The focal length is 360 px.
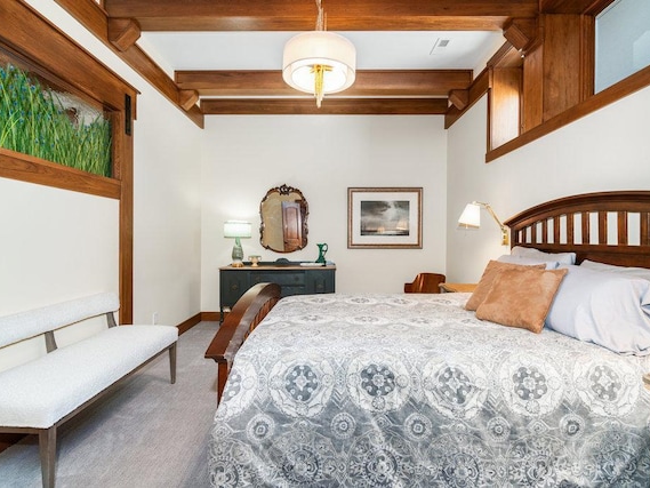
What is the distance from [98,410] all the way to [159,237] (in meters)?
1.94

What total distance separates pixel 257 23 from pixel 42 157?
194cm

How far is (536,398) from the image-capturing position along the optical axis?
1425 millimetres

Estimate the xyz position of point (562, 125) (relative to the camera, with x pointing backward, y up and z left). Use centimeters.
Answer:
(-257, 86, -172)

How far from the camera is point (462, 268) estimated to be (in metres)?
4.52

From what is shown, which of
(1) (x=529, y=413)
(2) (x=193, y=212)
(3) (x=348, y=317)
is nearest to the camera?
(1) (x=529, y=413)

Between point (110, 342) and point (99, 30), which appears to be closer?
point (110, 342)

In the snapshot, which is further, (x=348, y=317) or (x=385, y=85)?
(x=385, y=85)

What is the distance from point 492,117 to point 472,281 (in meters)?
1.83

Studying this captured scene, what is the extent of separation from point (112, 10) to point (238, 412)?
3328 millimetres

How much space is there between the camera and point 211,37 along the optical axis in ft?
11.7

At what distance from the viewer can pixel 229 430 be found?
4.71ft

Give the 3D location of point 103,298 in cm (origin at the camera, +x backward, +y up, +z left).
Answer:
(-285, -44, 176)

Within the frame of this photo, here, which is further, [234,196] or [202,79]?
[234,196]

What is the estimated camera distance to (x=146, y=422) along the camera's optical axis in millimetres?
2373

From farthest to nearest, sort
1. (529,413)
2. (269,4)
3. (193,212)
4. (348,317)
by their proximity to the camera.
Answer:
(193,212) > (269,4) > (348,317) > (529,413)

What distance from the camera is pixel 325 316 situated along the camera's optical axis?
6.90 ft

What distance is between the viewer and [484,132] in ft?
12.8

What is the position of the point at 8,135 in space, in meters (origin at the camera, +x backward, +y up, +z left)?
(-2.14, 0.64, 1.88)

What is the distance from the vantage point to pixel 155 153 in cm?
389

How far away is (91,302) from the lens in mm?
2714

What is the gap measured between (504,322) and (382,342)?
0.76 metres

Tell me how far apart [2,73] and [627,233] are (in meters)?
3.72
